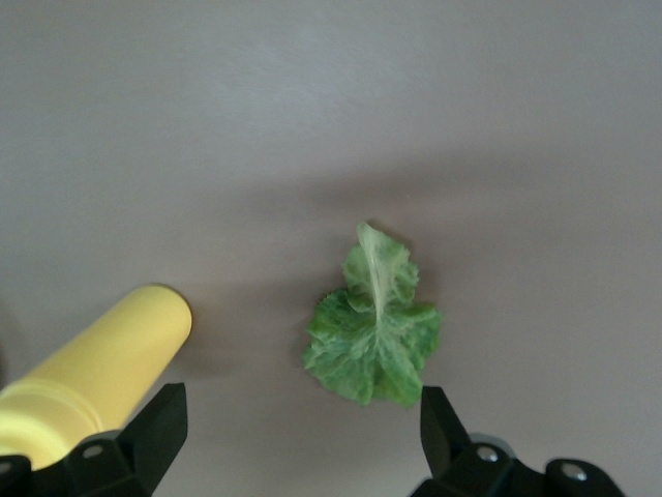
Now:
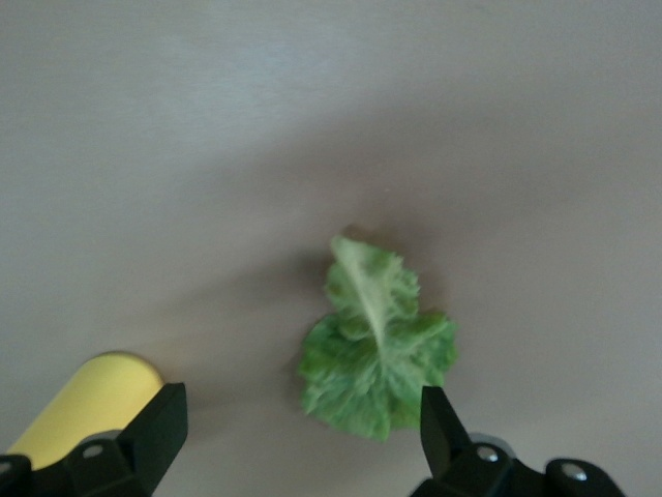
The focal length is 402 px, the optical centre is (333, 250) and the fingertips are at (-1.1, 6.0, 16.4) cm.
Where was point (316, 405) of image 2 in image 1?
[314, 363]
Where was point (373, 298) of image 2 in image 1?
[380, 279]
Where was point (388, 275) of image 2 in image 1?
[395, 263]
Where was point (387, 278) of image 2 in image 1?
[394, 265]
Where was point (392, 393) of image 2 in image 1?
[379, 365]
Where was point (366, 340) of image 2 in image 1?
[368, 314]
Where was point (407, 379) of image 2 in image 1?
[394, 354]
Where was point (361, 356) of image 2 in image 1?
[360, 327]
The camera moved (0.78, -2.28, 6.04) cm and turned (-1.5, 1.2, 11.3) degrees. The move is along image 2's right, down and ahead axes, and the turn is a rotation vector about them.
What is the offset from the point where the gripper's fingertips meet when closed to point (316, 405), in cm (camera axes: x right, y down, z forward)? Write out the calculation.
Same point in image 1: (314, 363)
Lens distortion: small
Corrected for the turn = (314, 363) rotated by (1.5, -1.2, -11.3) degrees = (327, 354)
Disparity in y = 354 - 405 = -51 px
Pixels from centre = 354 - 250 = 104 px
Depth = (focal length * move down - pixels from centre * move ahead) / disparity = (402 * (-2.28) - 104 * 6.04) / (-51) = (-916.56 - 628.16) / (-51) = -1544.72 / (-51) = 30.3 cm
Right of the camera = (x - centre x) * depth / focal length = (316 - 333) * 30.3 / 402 = -1.3 cm
Down from the camera = (y - centre y) * depth / focal length = (405 - 250) * 30.3 / 402 = 11.7 cm
From the fingertips = (right, down, depth) - fingertips = (-1.3, 11.7, 30.3) - (-1.1, 6.0, 16.4) = (-0.2, 5.7, 13.9) cm
Is that point where the fingertips would close? no
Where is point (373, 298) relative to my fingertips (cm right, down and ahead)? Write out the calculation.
Same point in image 1: (380, 279)
Lens distortion: small
Corrected for the turn = (380, 279) rotated by (1.5, -1.2, -11.3) degrees = (375, 260)
Disparity in y = 260 - 298 = -38 px
Pixels from centre = 260 - 250 = 10 px
Depth = (focal length * move down - pixels from centre * move ahead) / disparity = (402 * (-2.28) - 10 * 6.04) / (-38) = (-916.56 - 60.4) / (-38) = -976.96 / (-38) = 25.7 cm
Right of the camera = (x - centre x) * depth / focal length = (373 - 333) * 25.7 / 402 = 2.6 cm
Down from the camera = (y - centre y) * depth / focal length = (298 - 250) * 25.7 / 402 = 3.1 cm
From the fingertips = (right, down, depth) - fingertips = (2.6, 3.1, 25.7) - (-1.1, 6.0, 16.4) = (3.7, -2.9, 9.3) cm
Is that point where the fingertips would close? no
